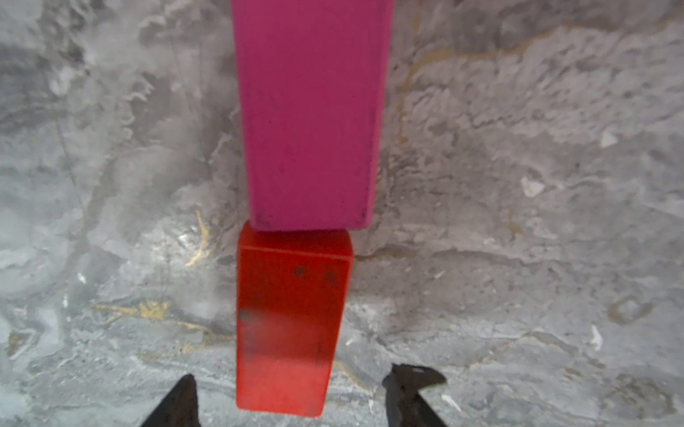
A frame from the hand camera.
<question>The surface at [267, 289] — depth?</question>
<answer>7.2 centimeters</answer>
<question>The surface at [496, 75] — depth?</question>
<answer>7.7 centimeters</answer>
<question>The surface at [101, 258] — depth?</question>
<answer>7.9 centimeters</answer>
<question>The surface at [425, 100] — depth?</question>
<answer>7.6 centimeters</answer>
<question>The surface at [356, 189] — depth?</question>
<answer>6.6 centimeters</answer>
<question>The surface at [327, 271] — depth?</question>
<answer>7.2 centimeters</answer>
